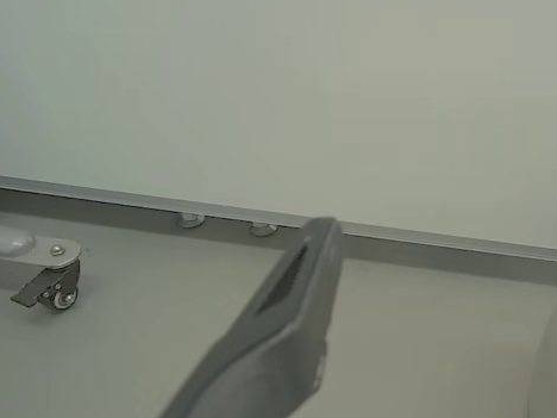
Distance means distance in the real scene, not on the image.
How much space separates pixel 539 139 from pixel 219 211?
43.2 cm

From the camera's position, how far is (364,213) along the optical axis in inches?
29.98

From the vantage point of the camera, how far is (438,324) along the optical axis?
716 millimetres

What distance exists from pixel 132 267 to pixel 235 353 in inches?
31.26

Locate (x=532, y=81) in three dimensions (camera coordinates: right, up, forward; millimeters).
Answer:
(273, 140, 591)

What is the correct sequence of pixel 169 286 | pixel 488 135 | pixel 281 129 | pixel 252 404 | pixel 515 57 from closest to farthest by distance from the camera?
pixel 252 404, pixel 515 57, pixel 488 135, pixel 281 129, pixel 169 286

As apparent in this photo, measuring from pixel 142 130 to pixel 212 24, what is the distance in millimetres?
180

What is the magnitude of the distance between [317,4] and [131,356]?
447 millimetres

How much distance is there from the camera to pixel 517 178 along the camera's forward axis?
663 millimetres

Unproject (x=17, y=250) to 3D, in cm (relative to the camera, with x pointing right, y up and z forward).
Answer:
(-29.7, -4.8, 78.1)

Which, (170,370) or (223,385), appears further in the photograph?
(170,370)

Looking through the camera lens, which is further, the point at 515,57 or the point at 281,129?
the point at 281,129

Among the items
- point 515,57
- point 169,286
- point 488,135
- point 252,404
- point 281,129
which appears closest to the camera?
point 252,404

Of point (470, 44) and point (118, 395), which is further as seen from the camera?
point (118, 395)

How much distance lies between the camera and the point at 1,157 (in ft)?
2.90

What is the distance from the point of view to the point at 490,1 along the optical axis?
561mm

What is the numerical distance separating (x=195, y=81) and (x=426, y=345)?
41.7 cm

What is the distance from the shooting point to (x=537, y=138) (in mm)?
626

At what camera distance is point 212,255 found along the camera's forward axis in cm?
86.3

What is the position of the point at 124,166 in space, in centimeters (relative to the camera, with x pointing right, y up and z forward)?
(-19.3, 5.7, 83.2)

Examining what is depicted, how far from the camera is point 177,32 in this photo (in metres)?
0.69

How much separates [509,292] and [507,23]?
36.7cm

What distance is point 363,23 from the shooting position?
0.62 m
